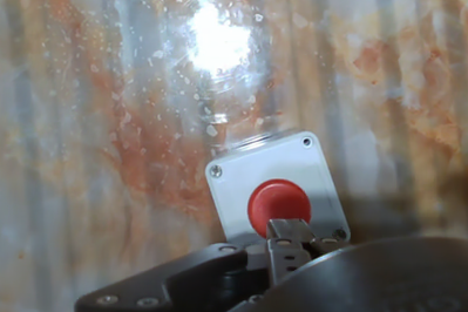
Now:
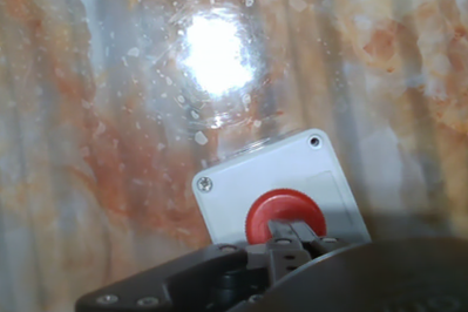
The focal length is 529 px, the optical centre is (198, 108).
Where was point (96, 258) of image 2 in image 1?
[118, 226]
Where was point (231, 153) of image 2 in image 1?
[237, 144]
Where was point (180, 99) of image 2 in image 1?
[195, 96]
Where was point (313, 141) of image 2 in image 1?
[305, 141]
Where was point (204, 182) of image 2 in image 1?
[215, 169]
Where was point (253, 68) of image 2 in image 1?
[259, 74]
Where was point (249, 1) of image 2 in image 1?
[258, 17]
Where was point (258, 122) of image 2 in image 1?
[261, 120]
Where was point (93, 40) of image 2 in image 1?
[124, 42]
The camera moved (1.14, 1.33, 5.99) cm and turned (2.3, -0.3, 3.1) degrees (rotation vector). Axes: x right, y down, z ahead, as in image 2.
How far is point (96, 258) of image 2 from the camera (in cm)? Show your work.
Match in image 1: (118, 226)
Lens distortion: small
Corrected for the turn = (118, 226) rotated by (-2.3, 0.3, -3.1) degrees = (127, 253)
Parallax in x = 127 - 96 = 31 px
Pixels from centre = 127 - 198 = -71 px
Depth = (focal length × move right - pixels from centre × move ahead) / parallax = (529 × 1.14 - (-71) × 5.99) / 31 = (603.06 - (-425.29)) / 31 = 1028.35 / 31 = 33.2 cm
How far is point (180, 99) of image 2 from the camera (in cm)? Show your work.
Match in image 1: (195, 96)
Lens distortion: small
Corrected for the turn = (195, 96) rotated by (-2.3, 0.3, -3.1) degrees = (198, 117)
Parallax in x = 198 - 180 = 18 px
Pixels from centre = 198 - 198 = 0 px
Depth = (focal length × move right - pixels from centre × move ahead) / parallax = (529 × 1.14 - 0 × 5.99) / 18 = (603.06 - 0) / 18 = 603.06 / 18 = 33.5 cm
